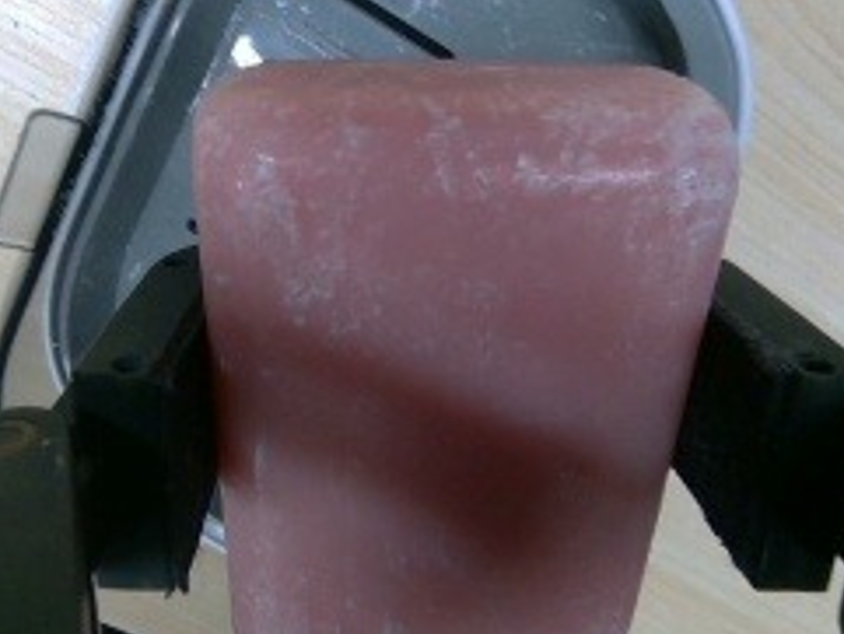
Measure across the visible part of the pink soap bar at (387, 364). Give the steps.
Real size: about 4.9 cm
Edge pixels: (218, 364), (691, 364)
Apparent size = 691 - 218 = 473 px
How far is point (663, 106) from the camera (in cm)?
6.8
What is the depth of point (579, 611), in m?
0.09
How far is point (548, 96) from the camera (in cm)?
6.8
